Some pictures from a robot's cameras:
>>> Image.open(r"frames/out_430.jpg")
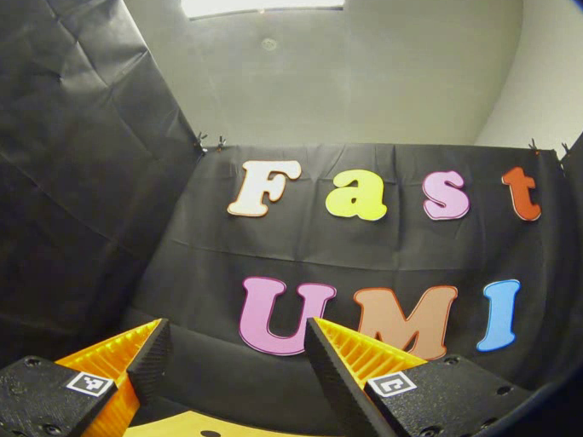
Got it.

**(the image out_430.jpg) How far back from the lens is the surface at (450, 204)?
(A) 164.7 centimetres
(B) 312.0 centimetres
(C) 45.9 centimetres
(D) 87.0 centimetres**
(D) 87.0 centimetres

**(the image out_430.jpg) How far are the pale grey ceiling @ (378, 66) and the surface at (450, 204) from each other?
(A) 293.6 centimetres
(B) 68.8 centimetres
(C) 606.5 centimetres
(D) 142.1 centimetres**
(B) 68.8 centimetres

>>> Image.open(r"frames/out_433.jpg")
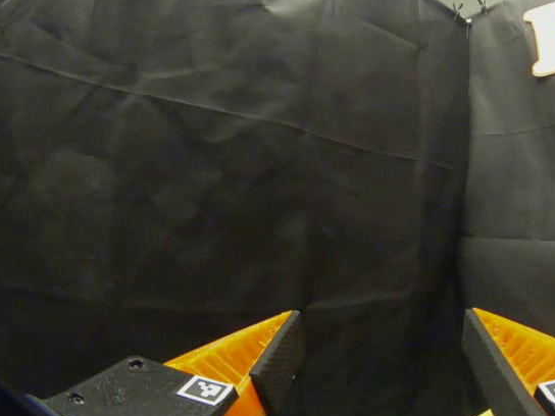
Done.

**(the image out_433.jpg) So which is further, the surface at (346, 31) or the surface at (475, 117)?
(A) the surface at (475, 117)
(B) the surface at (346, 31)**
(A) the surface at (475, 117)

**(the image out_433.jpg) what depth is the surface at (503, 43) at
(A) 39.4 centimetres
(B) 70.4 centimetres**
(B) 70.4 centimetres

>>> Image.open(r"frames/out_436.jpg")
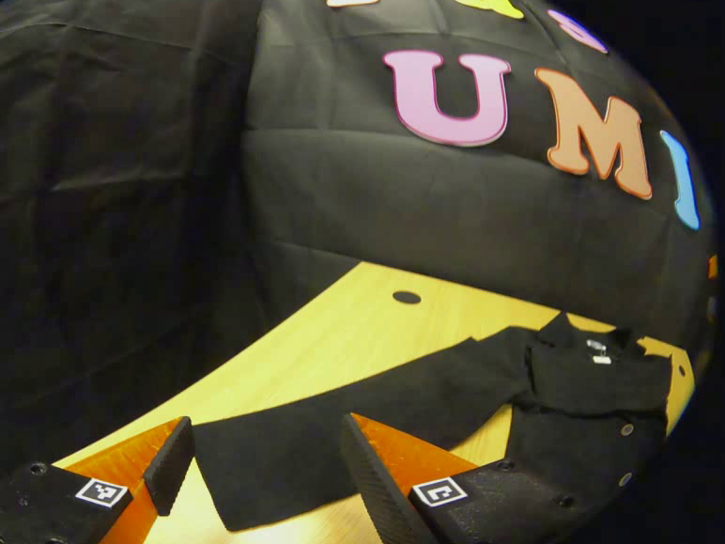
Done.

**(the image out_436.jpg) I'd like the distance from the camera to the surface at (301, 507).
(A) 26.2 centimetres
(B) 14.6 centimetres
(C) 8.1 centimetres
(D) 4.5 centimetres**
(B) 14.6 centimetres

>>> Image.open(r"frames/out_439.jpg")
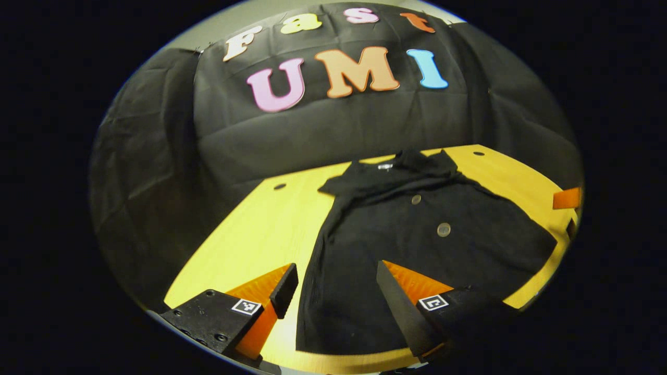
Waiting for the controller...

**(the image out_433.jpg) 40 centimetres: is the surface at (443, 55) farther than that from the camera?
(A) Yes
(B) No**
(A) Yes

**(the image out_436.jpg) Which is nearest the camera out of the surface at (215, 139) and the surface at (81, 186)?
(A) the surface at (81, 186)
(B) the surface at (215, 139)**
(A) the surface at (81, 186)

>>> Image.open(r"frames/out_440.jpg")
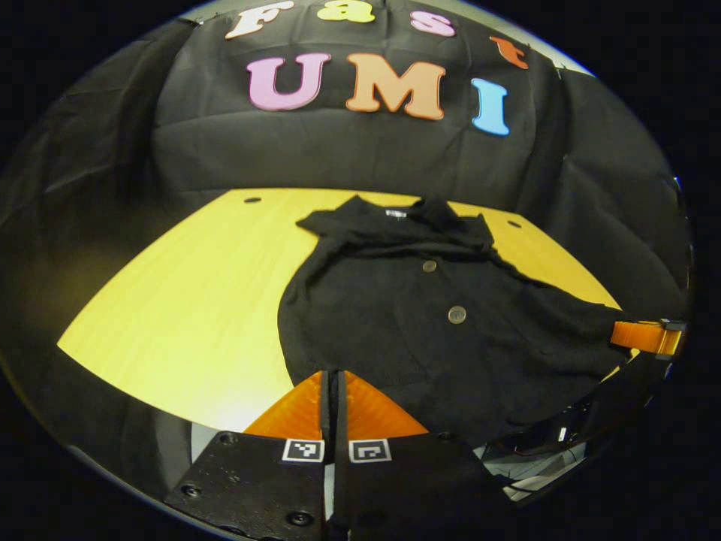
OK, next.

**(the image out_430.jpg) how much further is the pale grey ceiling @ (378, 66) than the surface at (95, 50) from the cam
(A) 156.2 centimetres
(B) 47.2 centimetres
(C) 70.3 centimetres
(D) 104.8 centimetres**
(B) 47.2 centimetres

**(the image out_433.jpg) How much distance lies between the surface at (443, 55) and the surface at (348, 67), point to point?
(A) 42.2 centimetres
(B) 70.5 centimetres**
(A) 42.2 centimetres

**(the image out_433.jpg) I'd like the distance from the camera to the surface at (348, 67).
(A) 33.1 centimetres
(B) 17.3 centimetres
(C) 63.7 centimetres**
(C) 63.7 centimetres

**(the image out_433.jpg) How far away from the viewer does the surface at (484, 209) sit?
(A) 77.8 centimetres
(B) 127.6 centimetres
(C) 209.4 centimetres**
(A) 77.8 centimetres

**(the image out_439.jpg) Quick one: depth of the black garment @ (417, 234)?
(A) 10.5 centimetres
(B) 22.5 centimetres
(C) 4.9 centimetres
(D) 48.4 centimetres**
(B) 22.5 centimetres

